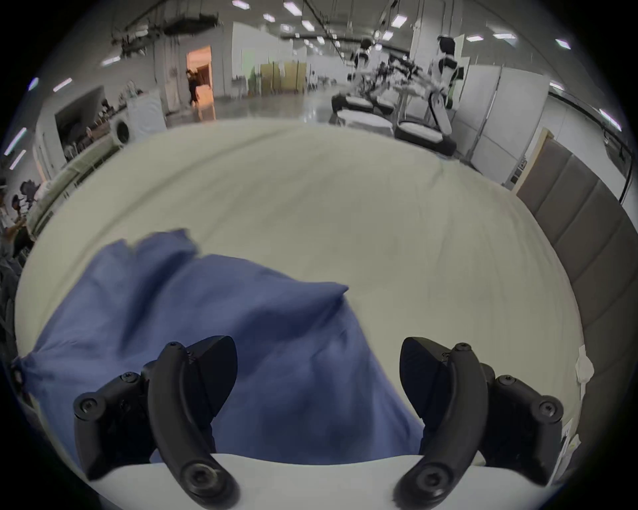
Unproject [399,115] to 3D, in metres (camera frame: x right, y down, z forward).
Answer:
(1.719, -2.993, 3.077)

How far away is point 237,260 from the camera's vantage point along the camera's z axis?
181 mm

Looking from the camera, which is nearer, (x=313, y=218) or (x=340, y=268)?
(x=340, y=268)

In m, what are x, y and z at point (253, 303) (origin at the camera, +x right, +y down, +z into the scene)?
(-0.054, 0.040, 0.145)

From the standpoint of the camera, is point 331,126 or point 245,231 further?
point 331,126

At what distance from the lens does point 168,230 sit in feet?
0.65

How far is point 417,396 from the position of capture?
66 mm

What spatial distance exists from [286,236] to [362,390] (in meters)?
0.17

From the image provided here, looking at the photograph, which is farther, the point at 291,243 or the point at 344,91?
the point at 344,91

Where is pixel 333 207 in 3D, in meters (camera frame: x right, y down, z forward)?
(0.020, -0.065, 0.251)

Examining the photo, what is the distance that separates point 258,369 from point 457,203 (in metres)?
0.43

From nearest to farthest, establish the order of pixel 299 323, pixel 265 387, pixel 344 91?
pixel 265 387, pixel 299 323, pixel 344 91

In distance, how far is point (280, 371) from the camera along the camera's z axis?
4.84 inches

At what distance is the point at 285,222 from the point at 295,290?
9.8 cm

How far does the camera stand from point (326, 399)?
11.2 centimetres

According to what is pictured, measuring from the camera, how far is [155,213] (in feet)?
0.71

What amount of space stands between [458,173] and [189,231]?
69.1 cm

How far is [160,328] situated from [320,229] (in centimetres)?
20.0

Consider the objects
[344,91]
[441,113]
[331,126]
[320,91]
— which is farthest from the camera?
[320,91]

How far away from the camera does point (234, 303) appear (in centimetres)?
14.7

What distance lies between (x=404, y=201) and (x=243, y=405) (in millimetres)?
335

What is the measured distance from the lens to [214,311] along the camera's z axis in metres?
0.14

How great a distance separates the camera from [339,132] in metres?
0.51
